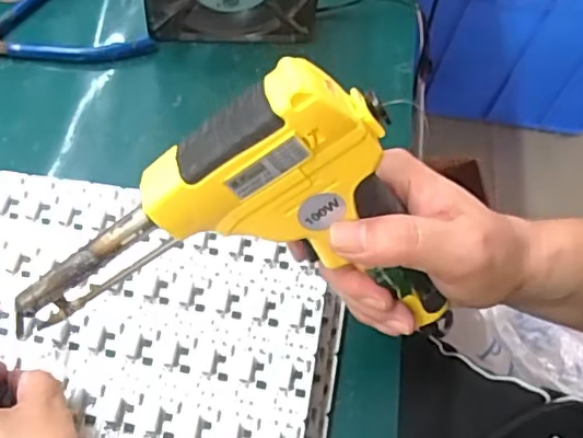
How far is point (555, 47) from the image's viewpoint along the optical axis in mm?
1393

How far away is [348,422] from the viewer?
334 mm

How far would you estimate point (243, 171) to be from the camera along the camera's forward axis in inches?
9.14

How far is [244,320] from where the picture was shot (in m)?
0.324

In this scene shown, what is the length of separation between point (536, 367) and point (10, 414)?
479 millimetres

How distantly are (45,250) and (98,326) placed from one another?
2.27 inches

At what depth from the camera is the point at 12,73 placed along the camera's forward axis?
17.53 inches

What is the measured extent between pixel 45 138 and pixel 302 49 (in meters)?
0.199

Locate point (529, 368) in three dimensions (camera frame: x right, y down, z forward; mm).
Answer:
(205, 134, 572)

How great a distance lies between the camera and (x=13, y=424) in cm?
21.6

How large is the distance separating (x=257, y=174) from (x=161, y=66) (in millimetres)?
261

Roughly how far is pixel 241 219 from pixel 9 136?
249mm

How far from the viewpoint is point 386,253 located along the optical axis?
0.251 meters

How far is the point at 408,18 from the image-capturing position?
0.500m

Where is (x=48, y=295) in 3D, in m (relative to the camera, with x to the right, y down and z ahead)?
(-0.110, 0.034, 0.267)

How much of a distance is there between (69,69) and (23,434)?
31.6cm

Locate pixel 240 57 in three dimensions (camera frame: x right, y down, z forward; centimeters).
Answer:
(-4.2, -11.7, 47.7)

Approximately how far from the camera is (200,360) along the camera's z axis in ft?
1.013
